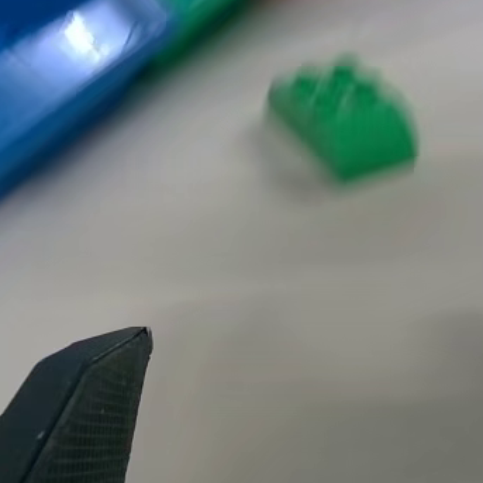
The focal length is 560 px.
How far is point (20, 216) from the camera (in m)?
0.22
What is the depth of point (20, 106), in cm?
18.8
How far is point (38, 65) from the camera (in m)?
0.19
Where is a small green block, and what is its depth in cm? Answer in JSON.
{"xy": [349, 117], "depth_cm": 19.3}
